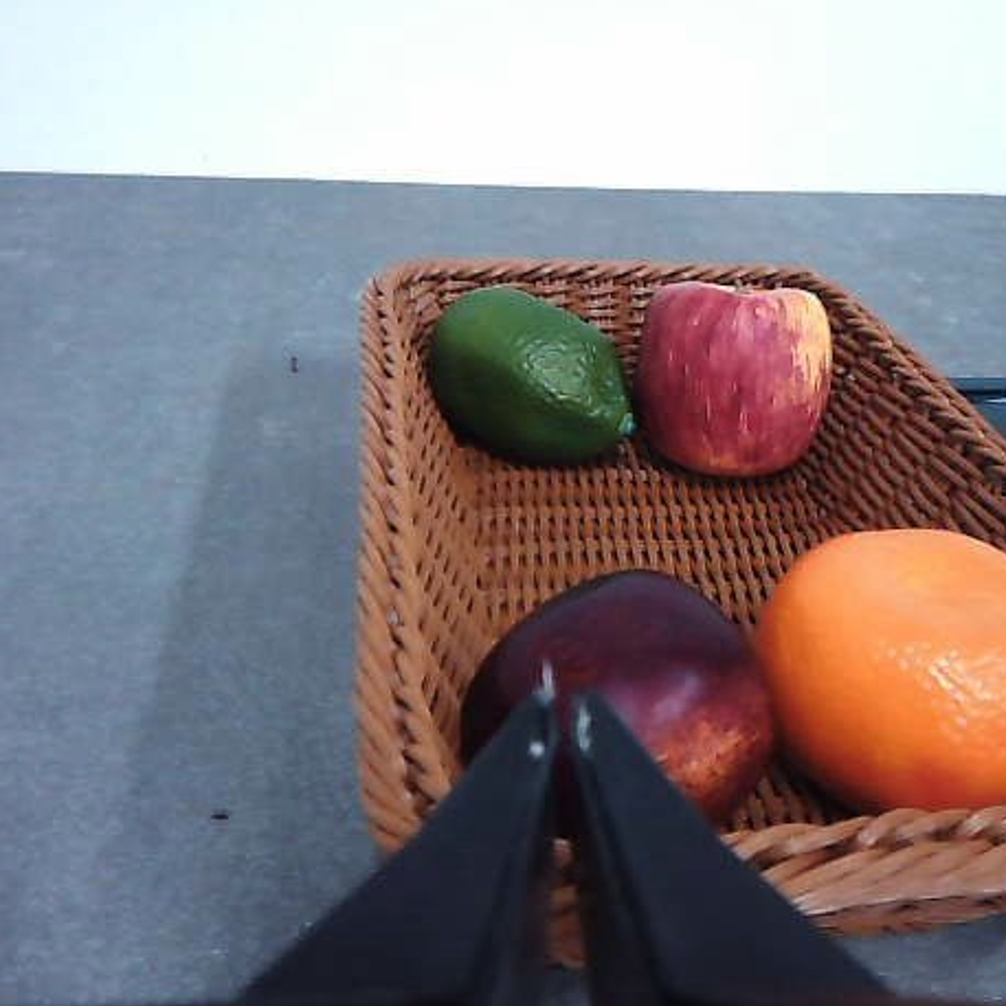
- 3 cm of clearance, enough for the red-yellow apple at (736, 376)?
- No
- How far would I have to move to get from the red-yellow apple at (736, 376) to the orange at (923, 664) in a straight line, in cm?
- It's about 14.4 cm.
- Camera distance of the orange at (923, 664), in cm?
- The depth is 21.7 cm.
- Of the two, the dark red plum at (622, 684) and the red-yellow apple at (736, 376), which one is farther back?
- Farther: the red-yellow apple
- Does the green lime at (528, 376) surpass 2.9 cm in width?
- Yes
